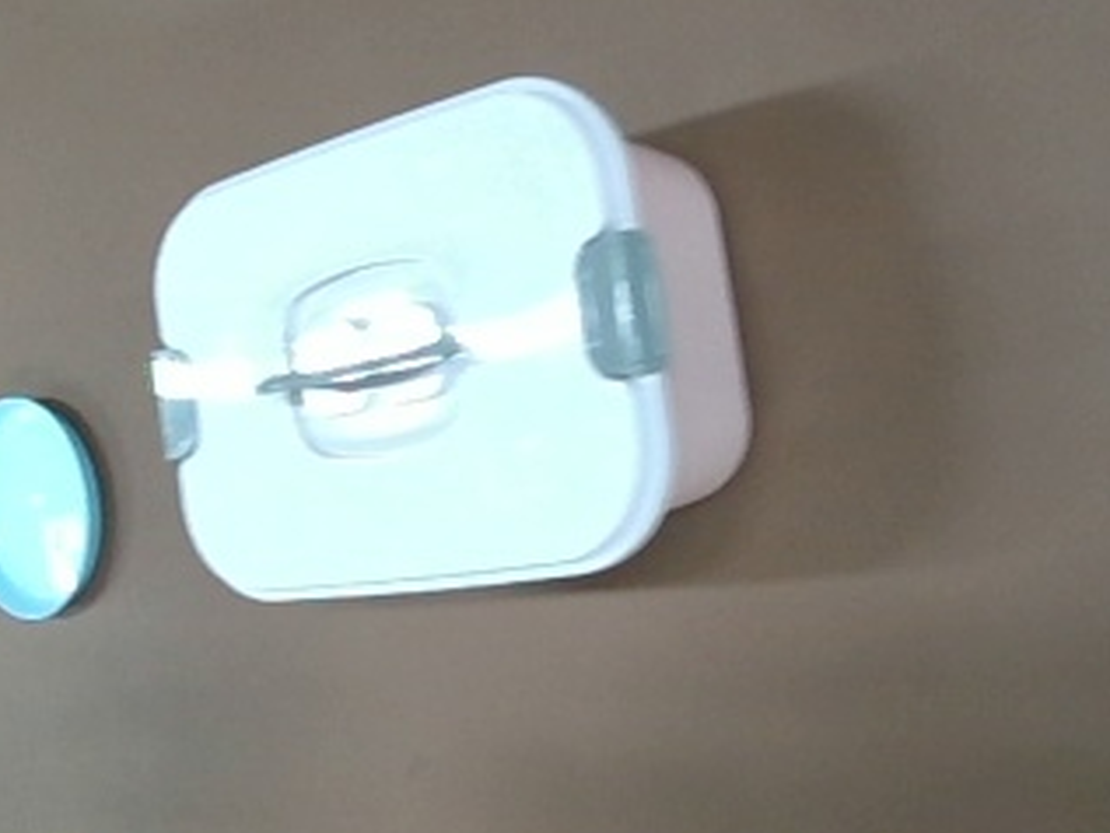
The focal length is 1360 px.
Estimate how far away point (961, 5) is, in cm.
67.2
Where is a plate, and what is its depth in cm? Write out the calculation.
Location: (29, 495)
Endpoints: (31, 400), (31, 617)
Apparent size = 617 - 400 = 217 px
Real size ≈ 18.3 cm
Distance = focal length · real size / apparent size = 1360 · 18.3 / 217 = 114.7 cm
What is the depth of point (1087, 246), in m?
0.643
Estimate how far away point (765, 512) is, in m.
0.748
